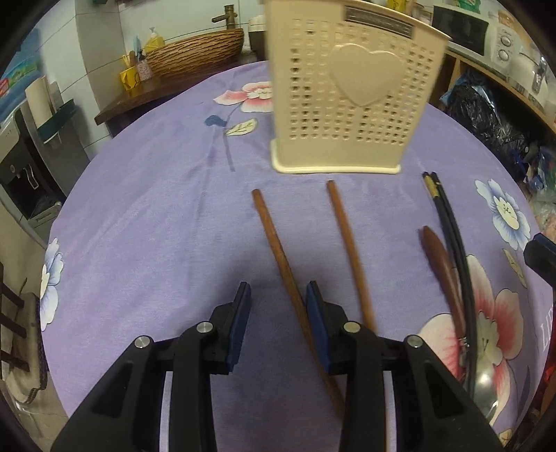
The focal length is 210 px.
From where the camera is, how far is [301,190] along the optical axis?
174 millimetres

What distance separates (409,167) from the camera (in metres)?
0.197

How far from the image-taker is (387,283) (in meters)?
0.128

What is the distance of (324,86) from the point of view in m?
0.119

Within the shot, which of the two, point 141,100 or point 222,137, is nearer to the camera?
point 222,137

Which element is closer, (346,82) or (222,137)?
(346,82)

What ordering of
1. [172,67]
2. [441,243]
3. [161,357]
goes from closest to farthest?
[161,357] → [441,243] → [172,67]

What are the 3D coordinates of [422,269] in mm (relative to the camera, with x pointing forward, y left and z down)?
(132, -108, 27)

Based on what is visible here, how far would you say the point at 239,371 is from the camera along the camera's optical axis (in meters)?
0.100

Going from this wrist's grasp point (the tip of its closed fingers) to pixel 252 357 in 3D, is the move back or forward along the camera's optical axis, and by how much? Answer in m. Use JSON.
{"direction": "back", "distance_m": 0.025}

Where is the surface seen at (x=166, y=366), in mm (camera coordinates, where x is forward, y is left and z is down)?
(63, 44, 52)

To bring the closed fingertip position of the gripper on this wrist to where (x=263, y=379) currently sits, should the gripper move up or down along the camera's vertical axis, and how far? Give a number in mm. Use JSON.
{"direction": "down", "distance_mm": 46}

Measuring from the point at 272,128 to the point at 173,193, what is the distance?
0.138 m

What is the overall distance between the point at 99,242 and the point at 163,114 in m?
0.257

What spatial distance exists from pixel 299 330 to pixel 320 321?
0.036 m

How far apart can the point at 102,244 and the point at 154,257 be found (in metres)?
0.069

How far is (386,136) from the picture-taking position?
156 millimetres

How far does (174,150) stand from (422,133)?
34.9 centimetres

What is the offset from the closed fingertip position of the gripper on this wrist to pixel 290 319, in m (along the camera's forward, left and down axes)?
(-0.013, -0.008, 0.016)

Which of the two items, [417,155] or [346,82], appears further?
[417,155]

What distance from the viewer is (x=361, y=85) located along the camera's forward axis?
116 millimetres

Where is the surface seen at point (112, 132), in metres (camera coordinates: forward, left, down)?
(0.582, 0.662, -0.404)

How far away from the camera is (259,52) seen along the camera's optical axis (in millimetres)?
493

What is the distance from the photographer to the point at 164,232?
0.499ft

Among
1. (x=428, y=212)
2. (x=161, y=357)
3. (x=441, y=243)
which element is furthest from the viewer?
(x=428, y=212)

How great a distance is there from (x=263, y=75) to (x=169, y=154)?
1.008 feet

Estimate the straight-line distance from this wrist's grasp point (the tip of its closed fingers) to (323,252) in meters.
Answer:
0.039
